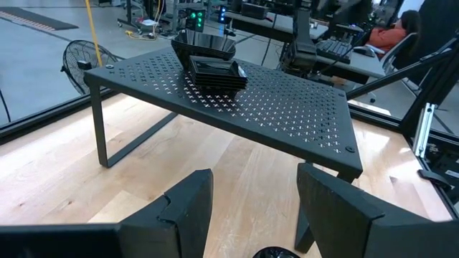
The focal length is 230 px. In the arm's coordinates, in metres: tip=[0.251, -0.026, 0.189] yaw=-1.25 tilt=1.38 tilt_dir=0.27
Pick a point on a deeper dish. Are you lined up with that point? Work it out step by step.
Deeper dish: pixel (203, 47)
Where the gripper would land if it went straight down: below the picture
Gap right in the picture ≈ -0.048 m
Gap up in the picture ≈ 0.245 m
Picture right, in the arm's axes = (cos(yaw), sin(yaw)) = (cos(-1.25), sin(-1.25)) = (0.315, -0.949)
Picture up, in the arm's axes = (-sin(yaw), cos(yaw)) = (0.949, 0.315)
Move = gap right * picture right + gap up * picture up = -0.048 * (0.315, -0.949) + 0.245 * (0.949, 0.315) = (0.217, 0.123) m
Target = tip + move = (0.251, -0.026) + (0.217, 0.123) = (0.468, 0.097) m
Length of the move = sqrt(0.217^2 + 0.123^2) = 0.249 m
Lined up (within 0.02 m)? 0.249 >= 0.02, so no
